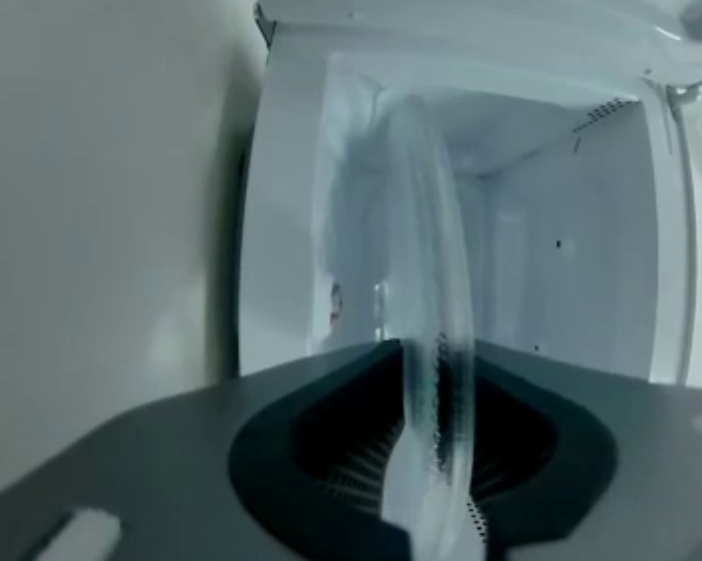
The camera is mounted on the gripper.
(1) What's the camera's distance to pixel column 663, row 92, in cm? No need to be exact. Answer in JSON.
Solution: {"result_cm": 9}
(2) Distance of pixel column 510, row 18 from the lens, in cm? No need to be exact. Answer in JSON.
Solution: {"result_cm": 8}
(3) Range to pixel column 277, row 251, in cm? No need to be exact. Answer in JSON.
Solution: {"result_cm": 12}
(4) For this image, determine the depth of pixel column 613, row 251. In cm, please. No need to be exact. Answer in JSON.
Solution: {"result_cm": 14}
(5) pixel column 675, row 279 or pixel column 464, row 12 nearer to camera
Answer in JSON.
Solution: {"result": "pixel column 464, row 12"}
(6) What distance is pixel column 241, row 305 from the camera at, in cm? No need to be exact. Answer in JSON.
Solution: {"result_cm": 13}
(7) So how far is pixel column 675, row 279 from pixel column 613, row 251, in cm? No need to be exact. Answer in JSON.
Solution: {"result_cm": 4}
